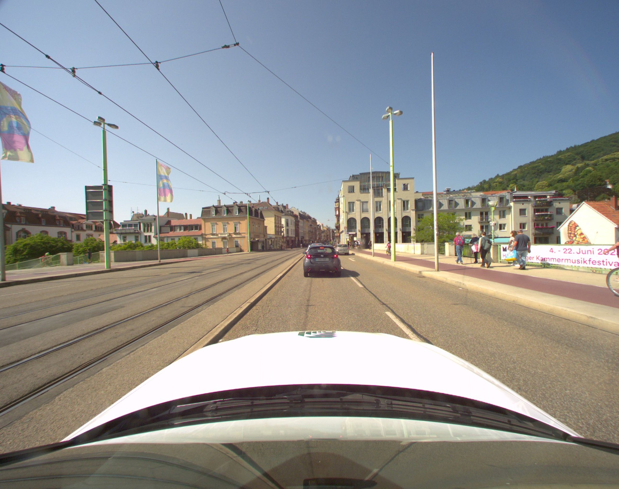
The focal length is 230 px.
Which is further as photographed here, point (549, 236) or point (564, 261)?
point (549, 236)

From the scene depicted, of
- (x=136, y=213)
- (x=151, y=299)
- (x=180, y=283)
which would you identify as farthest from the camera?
(x=136, y=213)

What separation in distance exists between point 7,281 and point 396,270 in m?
19.4

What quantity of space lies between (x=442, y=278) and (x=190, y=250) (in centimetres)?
3440

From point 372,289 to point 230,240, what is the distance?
164ft

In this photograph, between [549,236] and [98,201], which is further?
[549,236]

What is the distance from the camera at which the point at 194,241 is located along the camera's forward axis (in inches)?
1715

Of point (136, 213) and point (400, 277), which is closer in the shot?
point (400, 277)

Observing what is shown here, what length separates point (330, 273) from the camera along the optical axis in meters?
11.1

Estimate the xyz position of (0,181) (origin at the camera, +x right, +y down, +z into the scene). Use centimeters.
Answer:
(-1529, -299, 1130)

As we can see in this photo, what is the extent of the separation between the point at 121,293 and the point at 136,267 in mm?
14080

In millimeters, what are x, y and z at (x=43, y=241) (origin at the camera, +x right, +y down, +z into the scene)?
(-52896, -271, 45384)

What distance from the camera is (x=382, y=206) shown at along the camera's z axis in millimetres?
48818

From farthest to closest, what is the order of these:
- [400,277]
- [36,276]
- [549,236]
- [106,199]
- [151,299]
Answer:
[549,236] → [106,199] → [36,276] → [400,277] → [151,299]

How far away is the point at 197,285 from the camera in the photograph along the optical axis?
8.57m

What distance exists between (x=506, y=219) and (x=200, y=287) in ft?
189

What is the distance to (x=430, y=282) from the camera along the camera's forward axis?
8.67 metres

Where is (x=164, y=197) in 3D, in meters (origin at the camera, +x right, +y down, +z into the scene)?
(-14.71, -4.41, 22.77)

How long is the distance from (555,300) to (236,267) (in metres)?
15.3

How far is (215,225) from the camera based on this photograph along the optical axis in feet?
174

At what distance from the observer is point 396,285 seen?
815cm

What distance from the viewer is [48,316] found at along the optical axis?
5162 millimetres

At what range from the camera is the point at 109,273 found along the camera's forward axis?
15.9m
